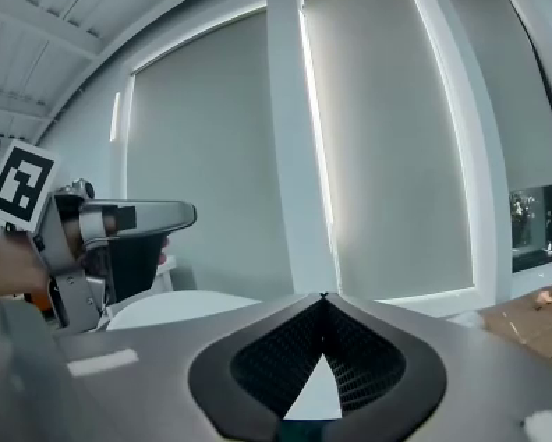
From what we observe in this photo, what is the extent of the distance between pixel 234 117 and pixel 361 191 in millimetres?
868

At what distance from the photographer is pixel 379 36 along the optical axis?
81.3 centimetres

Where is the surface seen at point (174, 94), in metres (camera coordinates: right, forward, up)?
(-0.797, 1.371, 0.916)

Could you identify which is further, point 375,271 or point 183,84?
point 183,84

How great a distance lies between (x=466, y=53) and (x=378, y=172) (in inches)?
29.45

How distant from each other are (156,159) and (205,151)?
491 millimetres

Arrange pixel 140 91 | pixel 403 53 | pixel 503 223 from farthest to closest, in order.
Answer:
pixel 140 91
pixel 403 53
pixel 503 223

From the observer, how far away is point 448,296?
2.795 feet

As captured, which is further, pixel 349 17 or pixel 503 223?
pixel 349 17

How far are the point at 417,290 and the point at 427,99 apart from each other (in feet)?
3.381

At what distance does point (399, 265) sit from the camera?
966 mm

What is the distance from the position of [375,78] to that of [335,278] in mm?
1086

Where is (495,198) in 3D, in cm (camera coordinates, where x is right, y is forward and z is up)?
(91.3, 58.3, 6.5)

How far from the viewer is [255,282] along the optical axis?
1.265 meters

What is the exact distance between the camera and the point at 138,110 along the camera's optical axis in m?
1.556

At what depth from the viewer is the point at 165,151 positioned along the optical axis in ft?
4.736

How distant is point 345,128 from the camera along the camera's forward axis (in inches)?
38.65

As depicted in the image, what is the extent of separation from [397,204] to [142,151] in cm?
186.9

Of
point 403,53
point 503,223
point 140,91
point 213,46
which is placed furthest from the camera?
point 140,91

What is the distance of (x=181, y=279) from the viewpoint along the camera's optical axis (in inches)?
59.32

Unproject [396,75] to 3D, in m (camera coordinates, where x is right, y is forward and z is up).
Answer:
(0.617, 0.823, 0.768)

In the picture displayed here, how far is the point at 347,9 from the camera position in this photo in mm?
847
